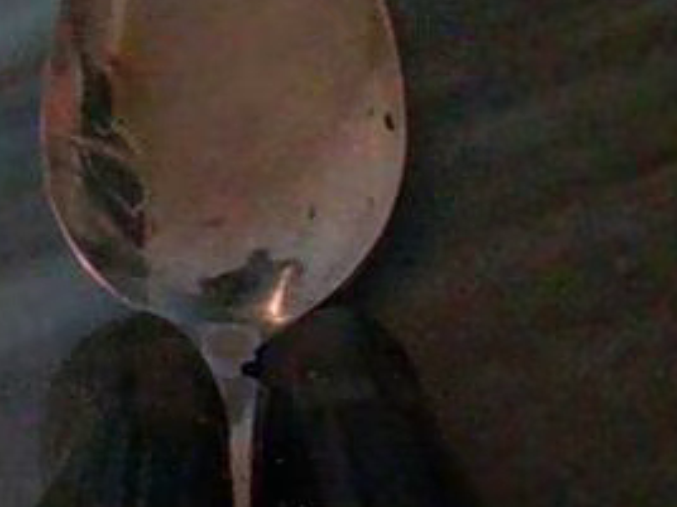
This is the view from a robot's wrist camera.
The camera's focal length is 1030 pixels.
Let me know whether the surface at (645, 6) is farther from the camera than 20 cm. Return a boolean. False
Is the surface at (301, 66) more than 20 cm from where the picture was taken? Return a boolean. False
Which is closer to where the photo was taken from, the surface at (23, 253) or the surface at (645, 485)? The surface at (645, 485), I think.
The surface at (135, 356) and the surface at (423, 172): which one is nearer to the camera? The surface at (135, 356) is closest.
